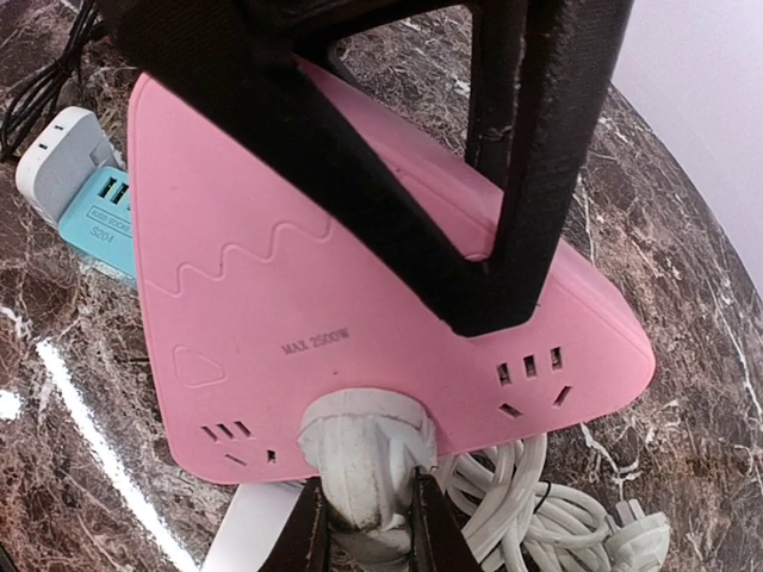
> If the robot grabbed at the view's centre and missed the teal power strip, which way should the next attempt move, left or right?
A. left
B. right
A
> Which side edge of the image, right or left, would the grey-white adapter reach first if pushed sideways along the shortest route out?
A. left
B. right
A
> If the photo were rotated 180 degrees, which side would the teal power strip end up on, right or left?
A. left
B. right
B
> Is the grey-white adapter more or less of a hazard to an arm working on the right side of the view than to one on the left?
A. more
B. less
B
